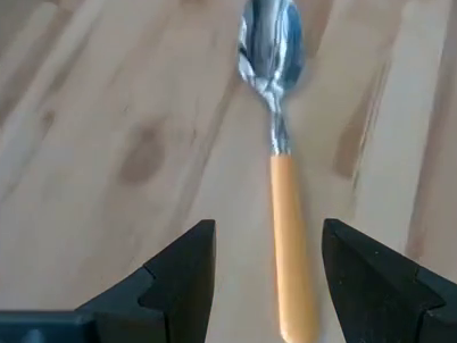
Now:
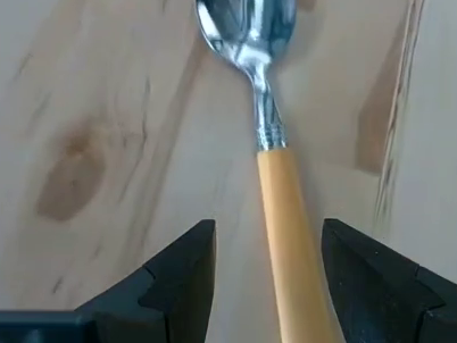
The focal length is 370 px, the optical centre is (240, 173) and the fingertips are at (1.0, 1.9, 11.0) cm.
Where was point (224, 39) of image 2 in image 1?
[255, 75]
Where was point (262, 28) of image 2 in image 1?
[281, 71]
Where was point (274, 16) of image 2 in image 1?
[290, 63]
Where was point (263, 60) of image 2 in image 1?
[279, 93]
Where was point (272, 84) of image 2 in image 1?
[283, 109]
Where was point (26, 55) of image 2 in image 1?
[118, 68]
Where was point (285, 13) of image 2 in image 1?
[297, 61]
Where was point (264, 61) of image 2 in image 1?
[279, 93]
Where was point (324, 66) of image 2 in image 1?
[319, 100]
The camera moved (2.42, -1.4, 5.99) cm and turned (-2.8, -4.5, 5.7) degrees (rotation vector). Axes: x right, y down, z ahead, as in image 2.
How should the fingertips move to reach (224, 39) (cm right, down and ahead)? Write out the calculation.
Match in image 1: (255, 75)
Lens distortion: small
Without the rotation = (255, 75) rotated by (2.8, 4.5, -5.7) degrees = (274, 52)
Disparity in x = 274 - 224 = 50 px
Pixels from centre = 274 - 240 = 34 px
Depth = (focal length * move right - pixels from centre * move ahead) / disparity = (370 * 2.42 - 34 * 5.99) / 50 = (895.4 - 203.66) / 50 = 691.74 / 50 = 13.8 cm
Right of the camera = (x - centre x) * depth / focal length = (224 - 240) * 13.8 / 370 = -0.6 cm
Down from the camera = (y - centre y) * depth / focal length = (39 - 173) * 13.8 / 370 = -5.0 cm
From the fingertips = (right, down, depth) - fingertips = (-0.6, -5.0, 13.8) - (1.0, 1.9, 11.0) = (-1.6, -6.9, 2.8) cm
If I closed now, would that point be between the fingertips? no
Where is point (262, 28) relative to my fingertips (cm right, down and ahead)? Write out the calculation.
Match in image 1: (281, 71)
Lens distortion: small
Without the rotation = (281, 71) rotated by (2.8, 4.5, -5.7) degrees = (300, 45)
Disparity in x = 300 - 262 = 38 px
Pixels from centre = 300 - 240 = 60 px
Depth = (focal length * move right - pixels from centre * move ahead) / disparity = (370 * 2.42 - 60 * 5.99) / 38 = (895.4 - 359.4) / 38 = 536 / 38 = 14.1 cm
Right of the camera = (x - centre x) * depth / focal length = (262 - 240) * 14.1 / 370 = 0.8 cm
Down from the camera = (y - centre y) * depth / focal length = (28 - 173) * 14.1 / 370 = -5.5 cm
From the fingertips = (right, down, depth) - fingertips = (0.8, -5.5, 14.1) - (1.0, 1.9, 11.0) = (-0.2, -7.4, 3.1) cm
If I closed now, would that point be between the fingertips? no
